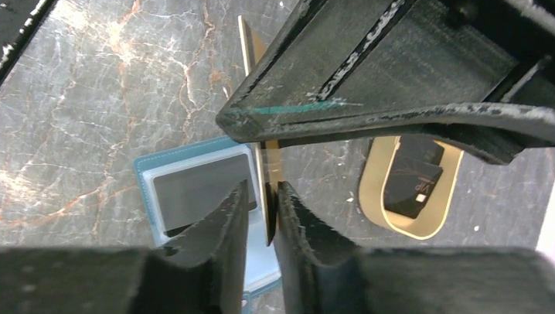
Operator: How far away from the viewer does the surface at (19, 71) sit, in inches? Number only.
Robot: 9.5
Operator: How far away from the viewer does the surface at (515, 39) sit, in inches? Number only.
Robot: 3.5
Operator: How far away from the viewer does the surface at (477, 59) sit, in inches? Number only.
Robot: 3.9
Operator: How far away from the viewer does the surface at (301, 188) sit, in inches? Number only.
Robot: 13.8
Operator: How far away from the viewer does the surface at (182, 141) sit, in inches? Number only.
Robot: 11.7
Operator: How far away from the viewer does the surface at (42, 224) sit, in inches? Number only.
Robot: 9.8
